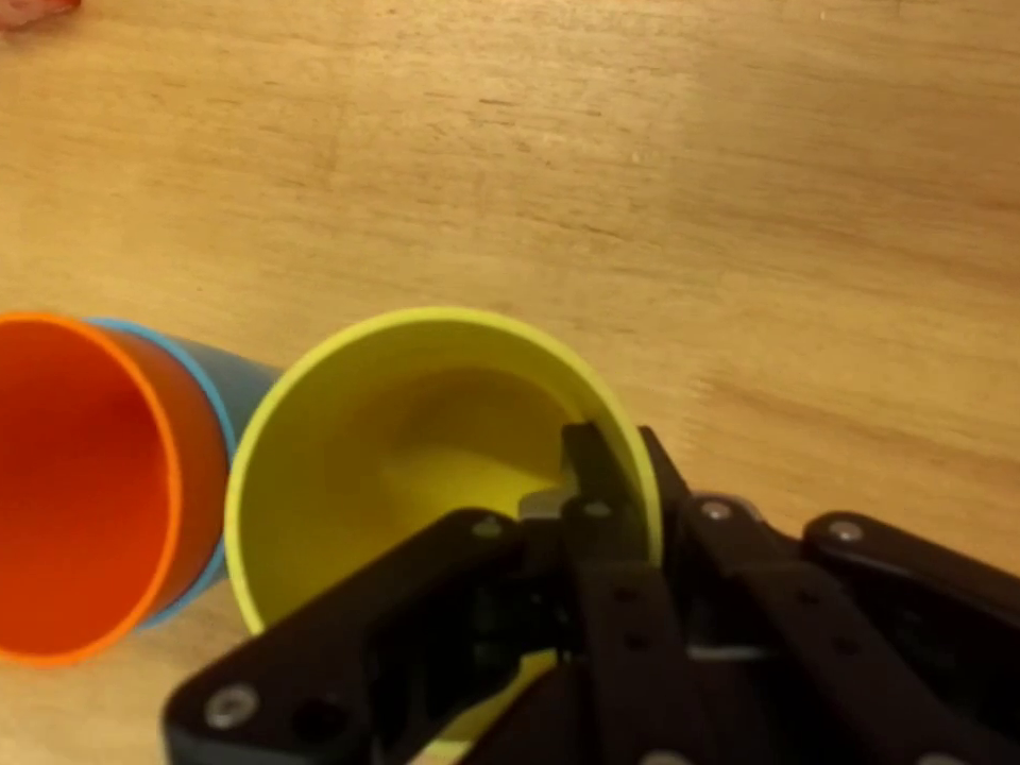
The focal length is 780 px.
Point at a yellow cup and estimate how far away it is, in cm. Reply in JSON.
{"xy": [403, 431], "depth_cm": 21.1}
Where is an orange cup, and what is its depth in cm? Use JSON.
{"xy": [63, 465], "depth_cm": 22.0}
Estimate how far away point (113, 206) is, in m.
0.284
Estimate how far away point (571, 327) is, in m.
0.242
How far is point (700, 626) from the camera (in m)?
0.118
